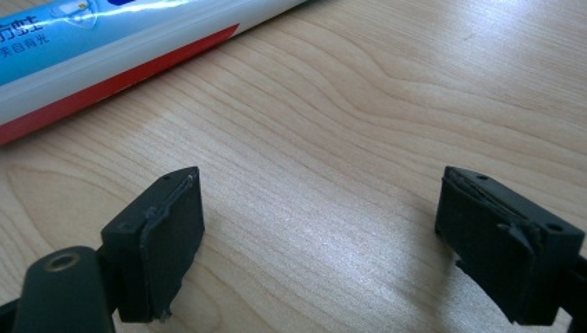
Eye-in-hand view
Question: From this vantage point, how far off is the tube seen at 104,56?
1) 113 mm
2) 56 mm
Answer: 1) 113 mm

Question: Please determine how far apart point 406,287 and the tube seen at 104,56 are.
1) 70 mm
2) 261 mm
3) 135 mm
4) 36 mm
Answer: 3) 135 mm

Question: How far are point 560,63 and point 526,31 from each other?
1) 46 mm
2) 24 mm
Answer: 2) 24 mm

